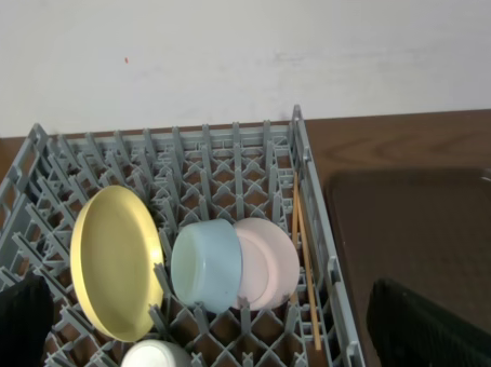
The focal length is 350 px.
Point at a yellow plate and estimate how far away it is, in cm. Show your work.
Location: (117, 254)
Edges: (116, 186), (116, 338)
Size in pixels = 338 - 186 = 152 px
Physical size ~ 17.5 cm
Distance from the camera = focal length * physical size / size in pixels = 350 * 17.5 / 152 = 40.3 cm
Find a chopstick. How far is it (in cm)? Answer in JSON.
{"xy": [296, 203], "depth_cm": 56.2}
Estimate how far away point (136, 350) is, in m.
0.358
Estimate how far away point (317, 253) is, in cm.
46.7
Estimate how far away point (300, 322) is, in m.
0.445
